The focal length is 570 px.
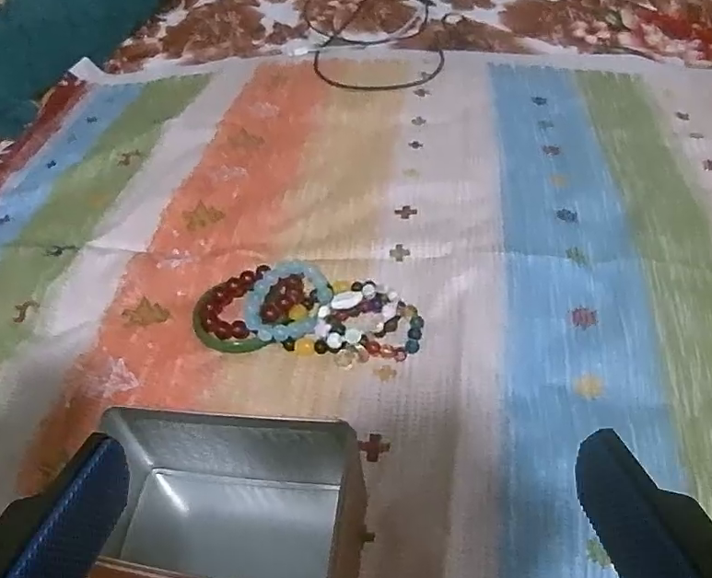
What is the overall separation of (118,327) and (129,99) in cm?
46.8

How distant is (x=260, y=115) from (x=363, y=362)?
38.4cm

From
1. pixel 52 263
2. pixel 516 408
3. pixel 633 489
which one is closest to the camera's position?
pixel 633 489

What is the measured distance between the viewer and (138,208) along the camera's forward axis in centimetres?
53.2

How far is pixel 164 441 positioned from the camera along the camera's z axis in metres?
0.299

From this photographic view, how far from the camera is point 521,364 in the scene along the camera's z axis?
35.8 centimetres

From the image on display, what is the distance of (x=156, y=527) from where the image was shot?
292mm

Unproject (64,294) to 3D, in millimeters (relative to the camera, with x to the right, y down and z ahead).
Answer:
(-252, 5, 447)

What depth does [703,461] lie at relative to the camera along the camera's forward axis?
11.29 inches

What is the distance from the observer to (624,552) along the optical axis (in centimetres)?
8.6

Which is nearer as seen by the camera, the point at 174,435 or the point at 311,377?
the point at 174,435

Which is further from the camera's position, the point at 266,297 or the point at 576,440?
the point at 266,297

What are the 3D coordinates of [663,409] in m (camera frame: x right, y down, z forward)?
(0.196, 0.077, 0.319)

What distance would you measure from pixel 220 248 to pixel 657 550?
439mm

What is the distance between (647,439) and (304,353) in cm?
23.3

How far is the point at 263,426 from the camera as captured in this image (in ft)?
0.914

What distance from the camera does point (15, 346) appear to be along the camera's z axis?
0.410m

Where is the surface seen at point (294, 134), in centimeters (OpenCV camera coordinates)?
(-6.7, -16.8, 60.2)

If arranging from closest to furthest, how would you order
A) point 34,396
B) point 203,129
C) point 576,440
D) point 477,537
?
point 477,537, point 576,440, point 34,396, point 203,129

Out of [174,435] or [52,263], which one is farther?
[52,263]

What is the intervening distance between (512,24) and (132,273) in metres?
0.663

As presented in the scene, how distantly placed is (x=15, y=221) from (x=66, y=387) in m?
0.292

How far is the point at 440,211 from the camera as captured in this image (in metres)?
0.481
